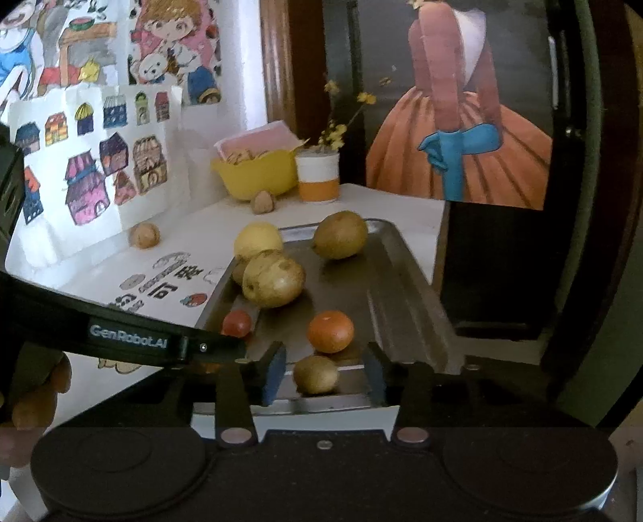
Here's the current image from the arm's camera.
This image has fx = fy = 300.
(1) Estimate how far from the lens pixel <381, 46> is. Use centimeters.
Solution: Around 65.5 centimeters.
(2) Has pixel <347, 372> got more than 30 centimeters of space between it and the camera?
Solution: No.
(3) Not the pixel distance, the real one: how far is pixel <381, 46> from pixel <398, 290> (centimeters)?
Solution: Around 77.4 centimeters.
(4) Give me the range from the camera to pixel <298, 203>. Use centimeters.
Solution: Around 57.1 centimeters.
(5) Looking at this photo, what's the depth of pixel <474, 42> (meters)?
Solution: Around 0.573 meters.
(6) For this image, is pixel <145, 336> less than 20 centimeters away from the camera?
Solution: Yes.
